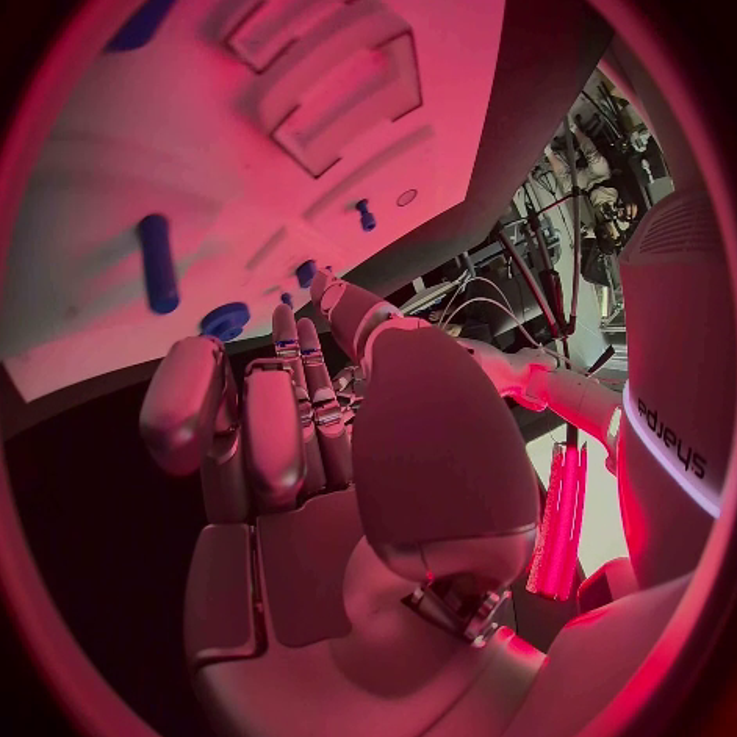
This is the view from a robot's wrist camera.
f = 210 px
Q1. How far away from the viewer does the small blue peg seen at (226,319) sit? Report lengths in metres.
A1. 0.203 meters.

